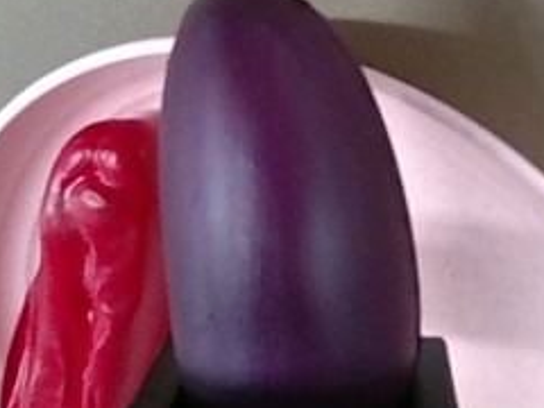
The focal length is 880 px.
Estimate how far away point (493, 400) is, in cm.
19.7
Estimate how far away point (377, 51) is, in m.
0.189
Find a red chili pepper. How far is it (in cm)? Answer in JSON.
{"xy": [91, 327], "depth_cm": 19.8}
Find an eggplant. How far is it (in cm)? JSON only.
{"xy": [284, 202], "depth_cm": 11.7}
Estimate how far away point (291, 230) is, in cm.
11.6
